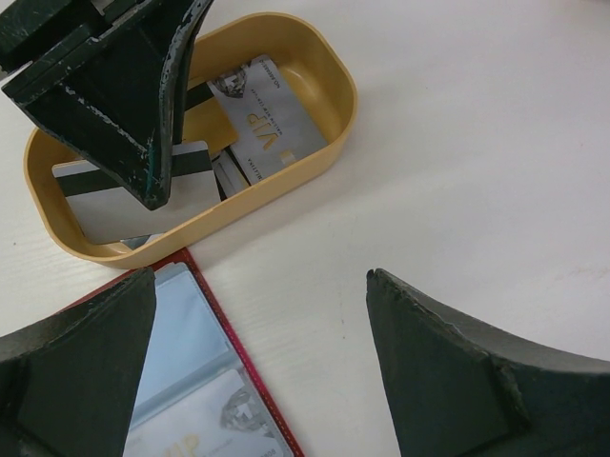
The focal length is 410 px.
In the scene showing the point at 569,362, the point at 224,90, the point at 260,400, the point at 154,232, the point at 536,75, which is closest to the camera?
the point at 569,362

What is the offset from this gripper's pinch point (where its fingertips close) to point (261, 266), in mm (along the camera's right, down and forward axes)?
(-10, 6, 104)

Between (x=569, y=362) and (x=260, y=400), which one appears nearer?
(x=569, y=362)

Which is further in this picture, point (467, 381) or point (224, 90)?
point (224, 90)

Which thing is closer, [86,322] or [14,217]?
[86,322]

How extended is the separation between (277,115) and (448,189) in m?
0.12

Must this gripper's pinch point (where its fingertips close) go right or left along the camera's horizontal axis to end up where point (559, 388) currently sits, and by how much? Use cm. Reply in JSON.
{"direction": "right", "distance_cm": 4.9}

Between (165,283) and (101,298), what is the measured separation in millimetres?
137

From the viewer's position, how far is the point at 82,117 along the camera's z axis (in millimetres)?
166

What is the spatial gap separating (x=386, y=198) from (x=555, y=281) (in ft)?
0.37

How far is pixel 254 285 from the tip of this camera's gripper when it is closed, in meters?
0.10

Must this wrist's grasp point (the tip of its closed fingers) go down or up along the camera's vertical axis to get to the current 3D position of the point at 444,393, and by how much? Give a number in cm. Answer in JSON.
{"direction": "down", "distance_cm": 1.7}

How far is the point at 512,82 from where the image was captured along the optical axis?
302 millimetres

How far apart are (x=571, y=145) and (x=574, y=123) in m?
0.02

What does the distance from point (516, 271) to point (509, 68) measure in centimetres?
14.6

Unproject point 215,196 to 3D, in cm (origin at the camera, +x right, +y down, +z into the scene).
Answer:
(-5.2, -1.9, 23.7)

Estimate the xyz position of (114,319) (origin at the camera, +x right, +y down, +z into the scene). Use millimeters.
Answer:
(-50, 24, 103)

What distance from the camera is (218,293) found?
9.70 inches

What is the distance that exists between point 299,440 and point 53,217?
18.5 cm

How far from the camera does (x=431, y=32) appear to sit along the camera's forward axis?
307 millimetres

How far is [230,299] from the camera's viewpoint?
246 mm

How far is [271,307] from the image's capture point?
24.7 cm

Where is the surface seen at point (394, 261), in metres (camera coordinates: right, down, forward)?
(0.054, 0.020, 0.262)

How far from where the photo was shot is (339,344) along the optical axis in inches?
9.67

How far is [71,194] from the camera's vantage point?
0.721 feet

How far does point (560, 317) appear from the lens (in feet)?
0.86

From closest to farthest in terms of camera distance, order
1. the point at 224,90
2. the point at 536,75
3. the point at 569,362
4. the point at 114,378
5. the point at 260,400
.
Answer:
the point at 569,362
the point at 114,378
the point at 260,400
the point at 224,90
the point at 536,75
